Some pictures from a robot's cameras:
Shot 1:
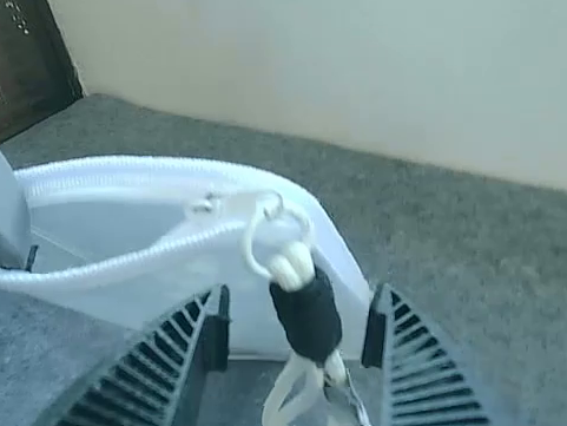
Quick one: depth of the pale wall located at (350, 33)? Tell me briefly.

443 mm or so.

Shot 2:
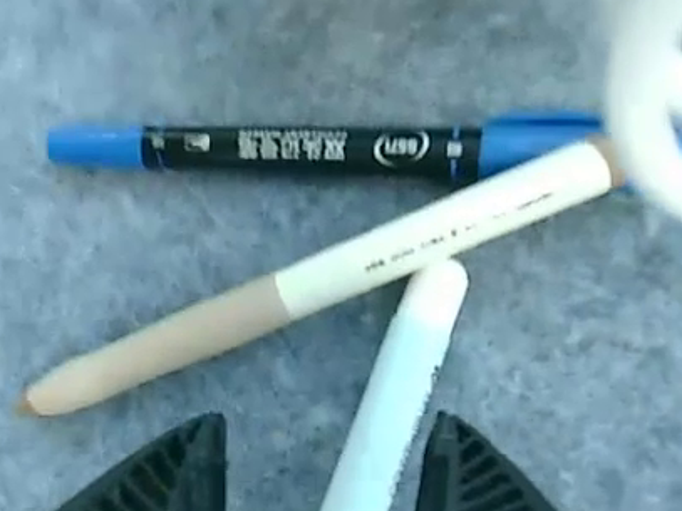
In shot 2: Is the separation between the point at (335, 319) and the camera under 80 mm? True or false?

False.

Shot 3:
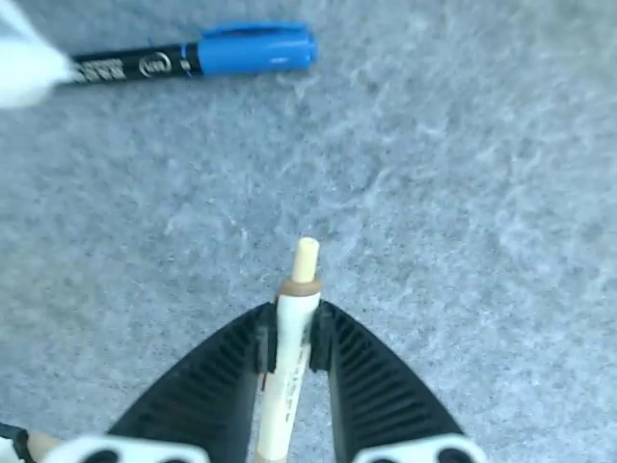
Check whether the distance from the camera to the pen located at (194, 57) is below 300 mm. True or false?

True.

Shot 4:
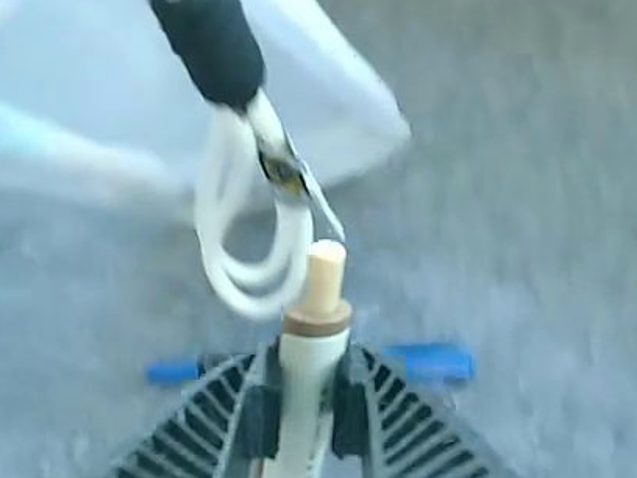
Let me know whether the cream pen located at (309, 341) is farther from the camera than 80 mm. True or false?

True.

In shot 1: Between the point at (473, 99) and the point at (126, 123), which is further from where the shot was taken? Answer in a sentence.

The point at (126, 123) is the farther one.

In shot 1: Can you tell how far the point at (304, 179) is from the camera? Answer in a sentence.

The depth is 495 mm.

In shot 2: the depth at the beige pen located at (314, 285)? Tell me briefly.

Somewhere near 151 mm.

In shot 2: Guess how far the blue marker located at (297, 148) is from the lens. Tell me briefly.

Approximately 164 mm.

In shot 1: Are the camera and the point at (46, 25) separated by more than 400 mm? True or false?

True.

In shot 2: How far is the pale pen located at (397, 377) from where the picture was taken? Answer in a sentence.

That's 145 mm.

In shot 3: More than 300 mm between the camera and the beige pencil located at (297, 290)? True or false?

False.

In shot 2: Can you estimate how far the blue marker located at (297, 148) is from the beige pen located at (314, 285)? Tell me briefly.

Best guess: 33 mm.

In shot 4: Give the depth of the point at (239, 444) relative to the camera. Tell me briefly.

Close to 110 mm.

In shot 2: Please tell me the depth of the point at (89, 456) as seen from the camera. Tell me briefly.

Depth: 160 mm.

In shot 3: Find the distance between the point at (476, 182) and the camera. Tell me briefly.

Maybe 175 mm.

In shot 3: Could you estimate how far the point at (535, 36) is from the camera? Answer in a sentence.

The camera is 155 mm from the point at (535, 36).

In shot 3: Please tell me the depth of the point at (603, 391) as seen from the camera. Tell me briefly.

212 mm or so.

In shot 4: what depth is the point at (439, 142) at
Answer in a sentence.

That's 353 mm.

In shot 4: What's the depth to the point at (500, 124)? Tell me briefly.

Maybe 351 mm.

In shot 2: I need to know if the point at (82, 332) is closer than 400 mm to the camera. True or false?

True.

